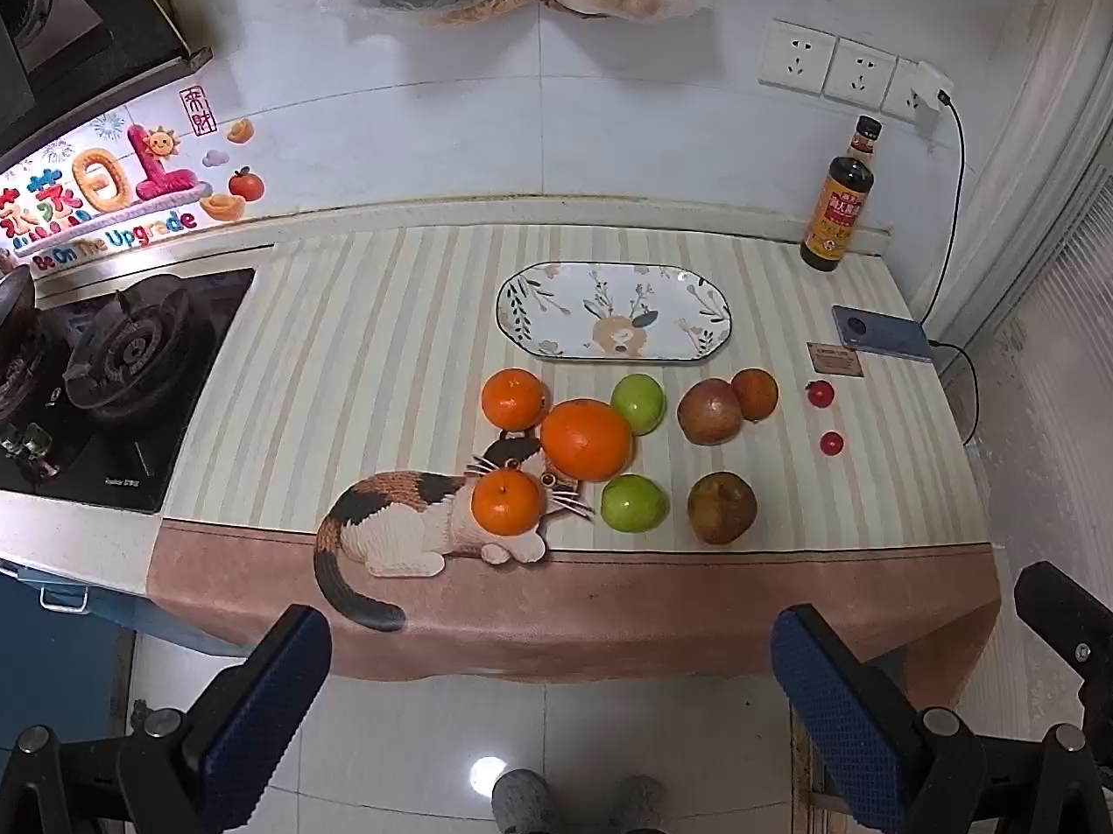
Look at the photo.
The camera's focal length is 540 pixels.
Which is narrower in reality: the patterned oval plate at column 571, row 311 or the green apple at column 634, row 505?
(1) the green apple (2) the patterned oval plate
(1) the green apple
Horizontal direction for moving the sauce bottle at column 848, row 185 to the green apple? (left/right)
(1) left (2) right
(1) left
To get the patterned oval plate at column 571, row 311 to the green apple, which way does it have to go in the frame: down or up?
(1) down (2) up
(1) down
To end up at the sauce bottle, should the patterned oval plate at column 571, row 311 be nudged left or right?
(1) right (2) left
(1) right
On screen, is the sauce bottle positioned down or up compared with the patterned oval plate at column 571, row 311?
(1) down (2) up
(2) up
